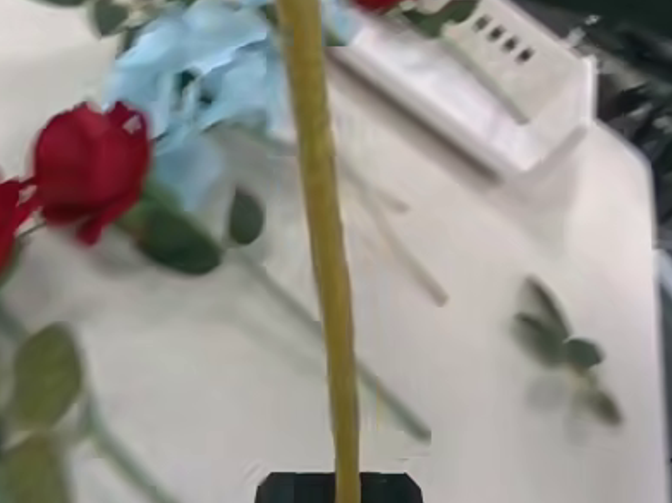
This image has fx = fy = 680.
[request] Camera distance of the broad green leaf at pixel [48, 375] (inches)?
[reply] Looks like 11.8 in.
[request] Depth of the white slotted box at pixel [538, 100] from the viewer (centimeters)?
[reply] It's 94.2 cm away.
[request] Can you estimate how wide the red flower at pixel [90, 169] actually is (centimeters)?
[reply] About 6.1 cm across.
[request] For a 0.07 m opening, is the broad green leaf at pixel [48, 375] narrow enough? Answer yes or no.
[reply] Yes
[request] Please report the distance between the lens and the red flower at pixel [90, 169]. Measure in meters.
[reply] It's about 0.381 m away.
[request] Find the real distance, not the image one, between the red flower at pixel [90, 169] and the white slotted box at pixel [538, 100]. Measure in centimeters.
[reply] Somewhere around 70.4 cm.
